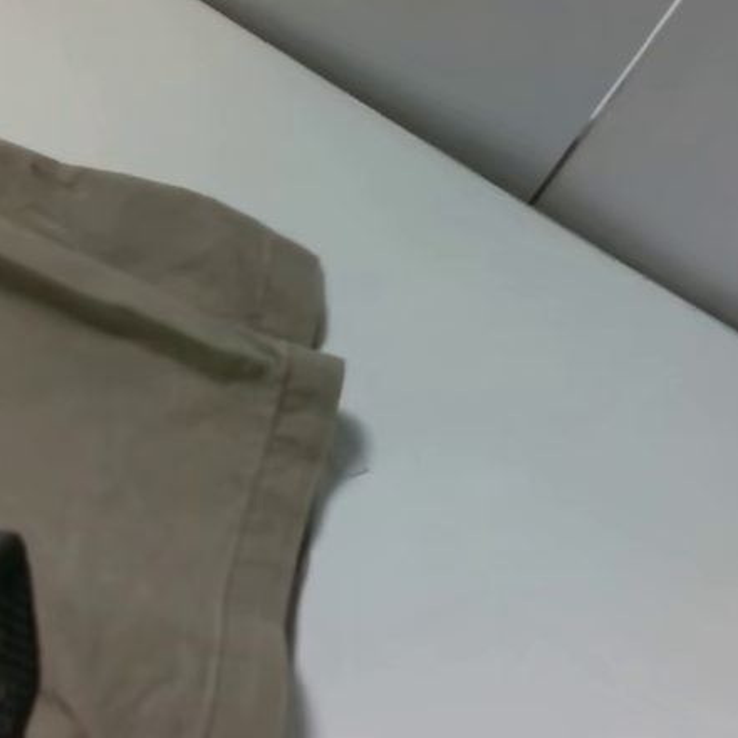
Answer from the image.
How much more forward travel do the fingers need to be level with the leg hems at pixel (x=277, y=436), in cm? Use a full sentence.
The remaining forward travel before the fingers are even with the leg hems at pixel (x=277, y=436) is 23cm.

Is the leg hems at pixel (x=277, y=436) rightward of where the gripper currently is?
no

